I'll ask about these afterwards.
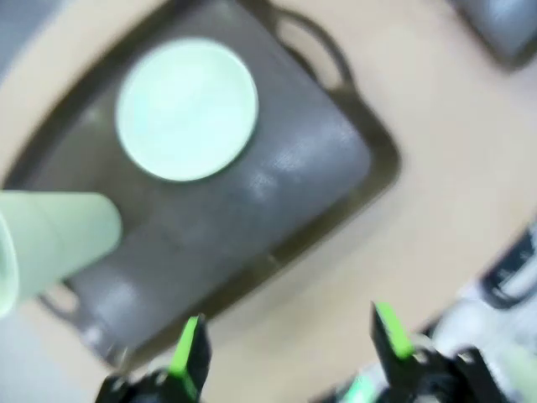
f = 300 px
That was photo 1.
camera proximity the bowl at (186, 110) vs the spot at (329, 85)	The bowl at (186, 110)
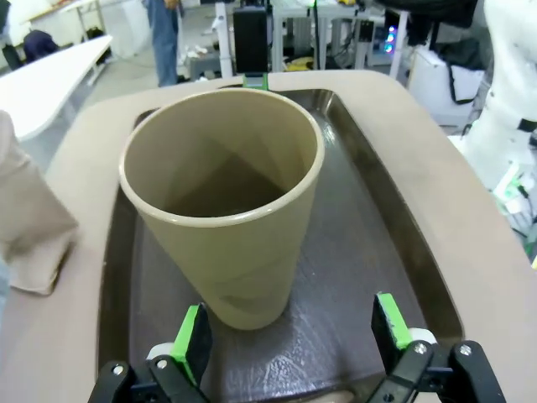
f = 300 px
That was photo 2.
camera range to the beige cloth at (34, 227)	10 inches
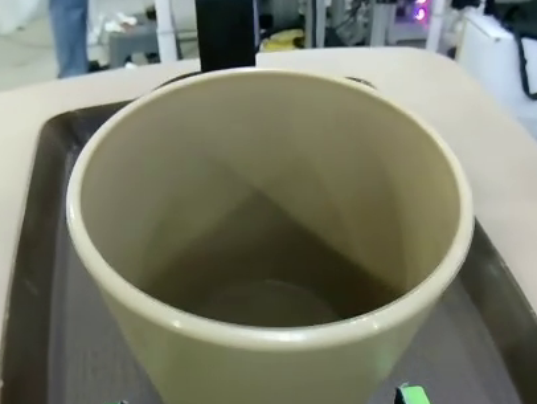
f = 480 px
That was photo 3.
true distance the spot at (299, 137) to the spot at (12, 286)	7 inches
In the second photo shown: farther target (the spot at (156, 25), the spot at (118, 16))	The spot at (118, 16)
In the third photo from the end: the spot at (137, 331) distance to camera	12 inches
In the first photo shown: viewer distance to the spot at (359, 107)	10 inches
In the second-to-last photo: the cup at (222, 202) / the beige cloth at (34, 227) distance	8 inches
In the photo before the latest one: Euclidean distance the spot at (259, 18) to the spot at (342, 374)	11 inches
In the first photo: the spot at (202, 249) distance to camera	11 inches
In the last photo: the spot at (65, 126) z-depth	15 inches
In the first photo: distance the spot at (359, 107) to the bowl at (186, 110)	6 inches
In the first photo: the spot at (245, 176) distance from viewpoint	11 inches
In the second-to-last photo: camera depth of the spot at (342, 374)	8 inches
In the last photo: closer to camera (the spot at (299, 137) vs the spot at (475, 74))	The spot at (299, 137)
